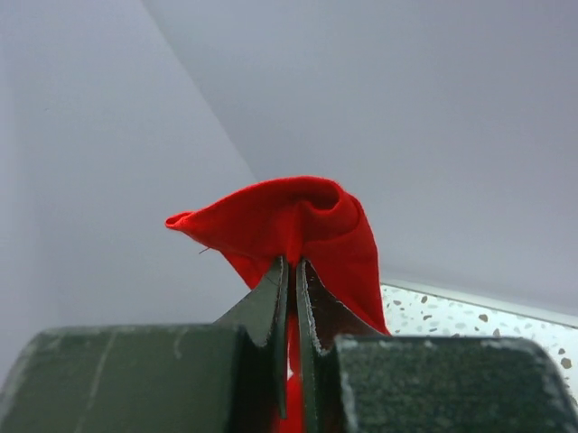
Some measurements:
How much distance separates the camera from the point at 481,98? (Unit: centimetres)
Around 46.3 centimetres.
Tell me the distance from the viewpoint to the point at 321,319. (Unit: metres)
Around 0.082 metres.
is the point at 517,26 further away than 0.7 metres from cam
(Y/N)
N.
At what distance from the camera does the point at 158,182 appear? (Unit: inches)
Around 30.3 inches.
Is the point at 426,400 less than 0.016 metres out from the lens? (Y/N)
N.
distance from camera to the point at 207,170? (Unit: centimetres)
Around 85.2 centimetres.
